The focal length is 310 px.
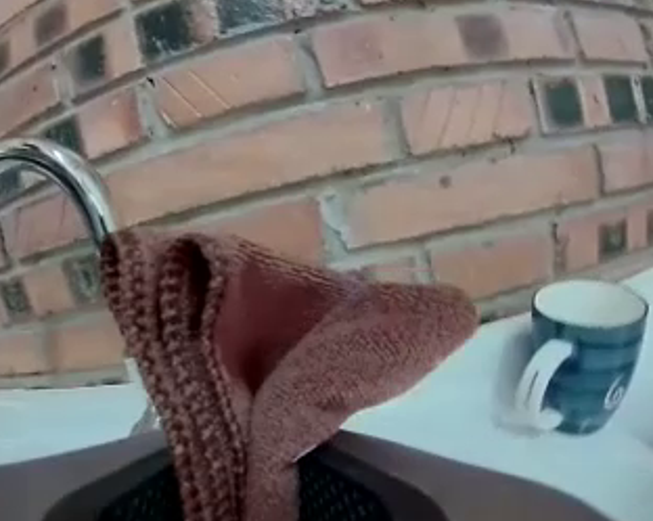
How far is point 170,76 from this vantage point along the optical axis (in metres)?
0.20

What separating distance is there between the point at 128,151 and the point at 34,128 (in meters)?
0.11

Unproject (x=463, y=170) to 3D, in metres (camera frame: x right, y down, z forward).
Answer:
(0.105, -0.067, 0.234)

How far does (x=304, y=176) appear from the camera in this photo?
0.23m

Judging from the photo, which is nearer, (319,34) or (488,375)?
(319,34)

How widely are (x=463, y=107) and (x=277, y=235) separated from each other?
17.1cm

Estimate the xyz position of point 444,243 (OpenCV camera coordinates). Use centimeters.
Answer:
(9.1, -1.3, 24.4)

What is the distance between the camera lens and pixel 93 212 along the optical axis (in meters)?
0.14

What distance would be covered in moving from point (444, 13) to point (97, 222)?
0.940ft

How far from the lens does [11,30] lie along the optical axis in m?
0.17

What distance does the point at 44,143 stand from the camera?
0.13 meters

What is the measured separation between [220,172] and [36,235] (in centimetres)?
19.0

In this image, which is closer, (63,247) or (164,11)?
(164,11)

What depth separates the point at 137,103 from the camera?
20.4 cm

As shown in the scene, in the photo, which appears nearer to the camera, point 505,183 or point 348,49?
point 348,49

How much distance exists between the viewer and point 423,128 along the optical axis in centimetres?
22.6

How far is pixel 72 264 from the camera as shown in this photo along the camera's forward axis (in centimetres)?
22.4

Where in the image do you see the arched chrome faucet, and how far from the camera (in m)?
[72,168], 0.137 m
